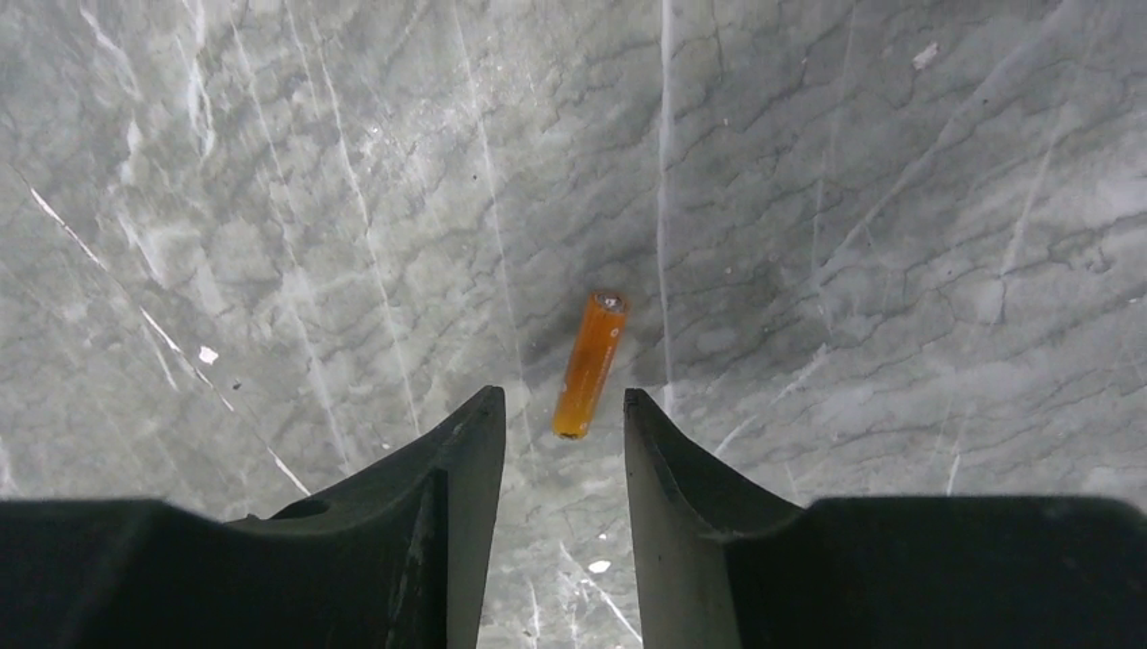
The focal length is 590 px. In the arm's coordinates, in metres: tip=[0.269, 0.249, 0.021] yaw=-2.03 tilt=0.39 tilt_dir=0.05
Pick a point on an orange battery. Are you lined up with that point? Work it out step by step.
Orange battery: pixel (607, 307)
Going straight down, the gripper lands at: (566, 382)
Offset right in the image ≈ 0.010 m
Offset up in the image ≈ 0.022 m
Image right, in the arm's axes = (cos(yaw), sin(yaw)) = (cos(-2.03), sin(-2.03)) = (-0.443, -0.896)
Image up, in the arm's axes = (-sin(yaw), cos(yaw)) = (0.896, -0.443)
Move = offset right · image right + offset up · image up = 0.010 · (-0.443, -0.896) + 0.022 · (0.896, -0.443) = (0.015, -0.019) m
Goal = tip + move = (0.269, 0.249) + (0.015, -0.019) = (0.284, 0.230) m
Length of the move = √(0.015² + (-0.019)²) = 0.024 m
Lined up (within 0.02 m)? 0.024 ≥ 0.02, so no
